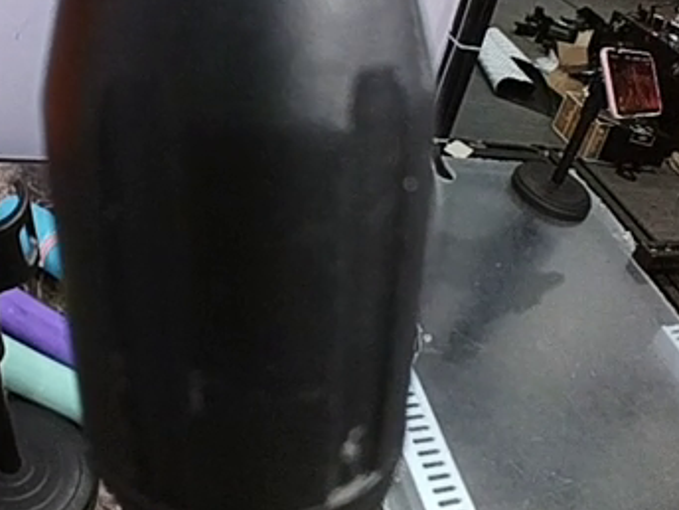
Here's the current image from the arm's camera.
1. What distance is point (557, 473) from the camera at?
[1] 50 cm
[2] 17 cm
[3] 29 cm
1
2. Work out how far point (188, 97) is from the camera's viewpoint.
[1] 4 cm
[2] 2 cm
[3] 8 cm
1
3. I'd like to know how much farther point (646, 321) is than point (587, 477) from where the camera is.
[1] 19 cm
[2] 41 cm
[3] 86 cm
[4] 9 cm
1
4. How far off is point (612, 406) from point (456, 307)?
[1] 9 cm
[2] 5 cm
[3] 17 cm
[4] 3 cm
3
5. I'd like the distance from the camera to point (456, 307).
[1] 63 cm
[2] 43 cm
1
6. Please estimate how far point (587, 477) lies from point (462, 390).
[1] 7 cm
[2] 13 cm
2
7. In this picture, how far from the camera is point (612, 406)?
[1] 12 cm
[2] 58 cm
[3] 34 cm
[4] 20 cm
2
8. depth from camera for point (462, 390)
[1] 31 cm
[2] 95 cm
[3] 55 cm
3
